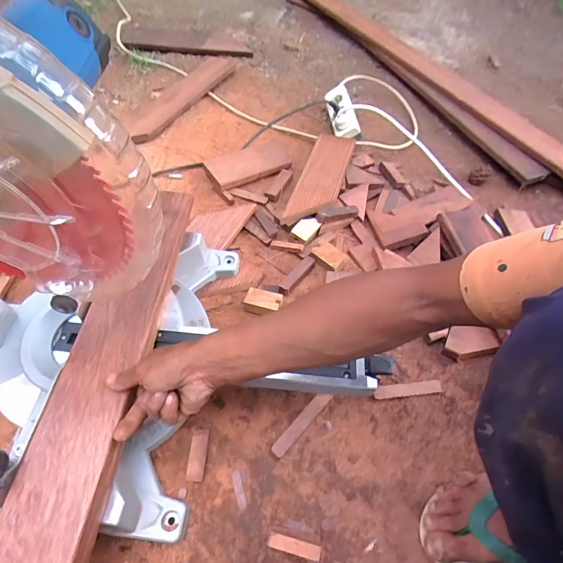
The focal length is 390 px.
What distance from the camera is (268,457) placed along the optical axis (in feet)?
1.741

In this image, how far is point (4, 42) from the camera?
220mm

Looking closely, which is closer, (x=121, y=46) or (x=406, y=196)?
(x=406, y=196)

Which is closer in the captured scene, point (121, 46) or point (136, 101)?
point (136, 101)

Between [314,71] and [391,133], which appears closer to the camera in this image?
[391,133]

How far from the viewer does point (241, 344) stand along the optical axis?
16.20 inches

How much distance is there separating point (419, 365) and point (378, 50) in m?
1.043

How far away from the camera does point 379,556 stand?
482 millimetres

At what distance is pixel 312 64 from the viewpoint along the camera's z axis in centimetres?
120.0

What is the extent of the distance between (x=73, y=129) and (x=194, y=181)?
2.029 feet

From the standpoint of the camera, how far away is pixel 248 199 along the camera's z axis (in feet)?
2.698

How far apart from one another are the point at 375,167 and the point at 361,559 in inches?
29.46

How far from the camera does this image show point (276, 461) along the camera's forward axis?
1.736ft

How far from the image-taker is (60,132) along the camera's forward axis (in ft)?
0.809

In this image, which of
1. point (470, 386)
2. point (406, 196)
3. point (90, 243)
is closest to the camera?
point (90, 243)

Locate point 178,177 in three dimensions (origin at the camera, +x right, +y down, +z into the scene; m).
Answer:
(-0.227, -0.229, 0.855)

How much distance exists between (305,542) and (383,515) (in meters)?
0.110

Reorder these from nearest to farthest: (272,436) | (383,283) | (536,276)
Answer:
(536,276) < (383,283) < (272,436)

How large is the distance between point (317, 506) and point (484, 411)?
0.329 metres

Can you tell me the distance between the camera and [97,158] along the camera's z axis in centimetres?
27.3

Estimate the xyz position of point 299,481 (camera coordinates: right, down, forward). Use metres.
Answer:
(0.024, 0.268, 0.519)

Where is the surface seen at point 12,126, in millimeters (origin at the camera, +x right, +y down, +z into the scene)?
(-165, -95, 237)

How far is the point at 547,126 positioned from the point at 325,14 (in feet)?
2.751
